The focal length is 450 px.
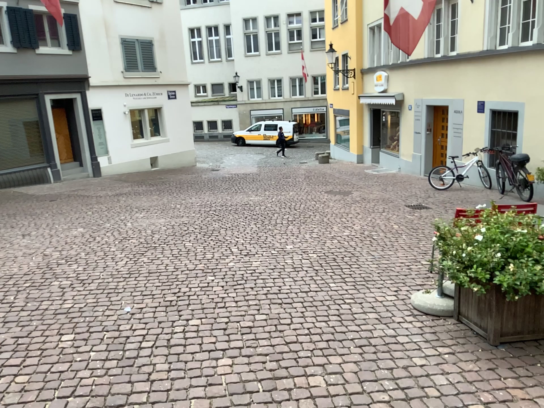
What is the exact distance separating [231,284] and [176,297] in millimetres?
629

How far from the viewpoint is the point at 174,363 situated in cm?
303

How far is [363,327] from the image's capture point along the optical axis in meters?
3.56

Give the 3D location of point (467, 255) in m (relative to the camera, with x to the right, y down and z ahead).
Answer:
(1.41, 0.36, 3.16)

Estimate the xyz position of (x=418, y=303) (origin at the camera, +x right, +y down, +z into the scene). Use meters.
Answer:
(1.29, 0.85, 3.83)

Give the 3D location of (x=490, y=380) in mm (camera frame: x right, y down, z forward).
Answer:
(1372, 1081, 2760)

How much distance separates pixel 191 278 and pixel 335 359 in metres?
2.31

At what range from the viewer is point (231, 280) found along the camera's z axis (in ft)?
15.9

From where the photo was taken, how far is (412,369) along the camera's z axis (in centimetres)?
288

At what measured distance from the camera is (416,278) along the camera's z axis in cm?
472

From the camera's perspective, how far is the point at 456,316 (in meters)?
3.63

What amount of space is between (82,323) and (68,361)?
2.22 feet

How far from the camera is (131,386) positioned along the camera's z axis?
2.74m

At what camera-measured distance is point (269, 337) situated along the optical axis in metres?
3.41

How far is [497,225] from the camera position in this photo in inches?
123

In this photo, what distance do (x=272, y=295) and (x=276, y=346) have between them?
1.12 meters
